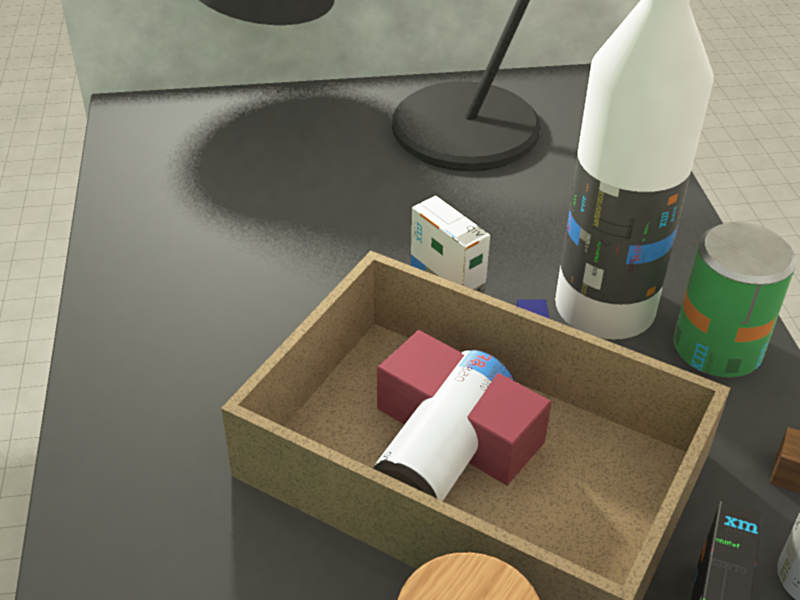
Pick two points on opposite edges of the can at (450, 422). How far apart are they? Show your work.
Real size ≈ 4.8 cm
Endpoints: (422, 404), (477, 441)
Apparent size = √((477 − 422)² + (441 − 404)²) = 66 px
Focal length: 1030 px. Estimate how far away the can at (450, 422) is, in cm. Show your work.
Distance from the camera = focal length × real size / apparent size = 1030 × 4.8 / 66 = 74.9 cm
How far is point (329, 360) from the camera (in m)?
0.829
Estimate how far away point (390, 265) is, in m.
0.831
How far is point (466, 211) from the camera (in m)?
1.009
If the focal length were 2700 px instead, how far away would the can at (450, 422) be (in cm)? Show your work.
Distance from the camera = focal length × real size / apparent size = 2700 × 4.8 / 66 = 196.4 cm
